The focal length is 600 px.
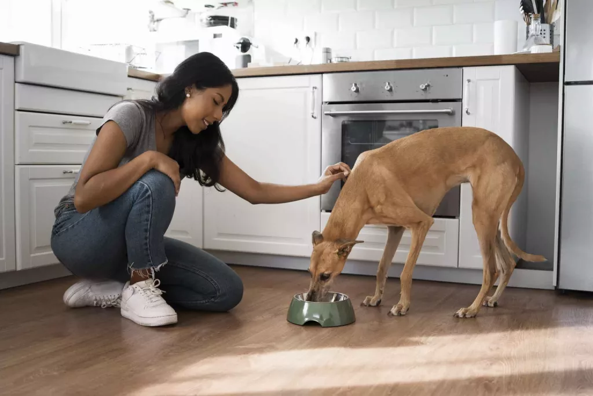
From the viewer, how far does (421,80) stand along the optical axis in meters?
3.07

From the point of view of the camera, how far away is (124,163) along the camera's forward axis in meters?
2.24

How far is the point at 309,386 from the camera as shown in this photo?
5.22ft

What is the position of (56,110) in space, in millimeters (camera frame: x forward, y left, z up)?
(2977, 1196, 436)

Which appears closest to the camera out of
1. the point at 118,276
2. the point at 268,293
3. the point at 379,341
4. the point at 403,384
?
the point at 403,384

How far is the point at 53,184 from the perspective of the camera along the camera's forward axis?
3.01m

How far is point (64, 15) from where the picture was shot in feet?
13.4

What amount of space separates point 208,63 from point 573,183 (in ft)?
5.88

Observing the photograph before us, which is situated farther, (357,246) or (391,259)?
(357,246)

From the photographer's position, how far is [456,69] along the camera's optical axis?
9.91 ft

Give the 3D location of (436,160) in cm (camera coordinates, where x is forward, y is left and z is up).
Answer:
(246, -58, 15)

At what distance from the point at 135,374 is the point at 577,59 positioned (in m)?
2.37

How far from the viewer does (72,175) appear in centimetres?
309

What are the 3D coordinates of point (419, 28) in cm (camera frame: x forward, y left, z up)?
(383, -79, 109)

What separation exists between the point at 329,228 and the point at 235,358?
735 mm

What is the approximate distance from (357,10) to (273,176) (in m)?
1.36

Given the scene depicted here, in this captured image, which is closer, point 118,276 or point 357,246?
point 118,276

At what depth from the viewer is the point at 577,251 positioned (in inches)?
111

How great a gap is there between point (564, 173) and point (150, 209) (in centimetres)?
192

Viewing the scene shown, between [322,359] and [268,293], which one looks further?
[268,293]

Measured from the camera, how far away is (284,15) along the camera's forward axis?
421 centimetres

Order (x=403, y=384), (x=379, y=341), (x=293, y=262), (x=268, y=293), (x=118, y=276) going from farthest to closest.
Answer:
1. (x=293, y=262)
2. (x=268, y=293)
3. (x=118, y=276)
4. (x=379, y=341)
5. (x=403, y=384)

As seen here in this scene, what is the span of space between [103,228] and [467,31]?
8.58 feet
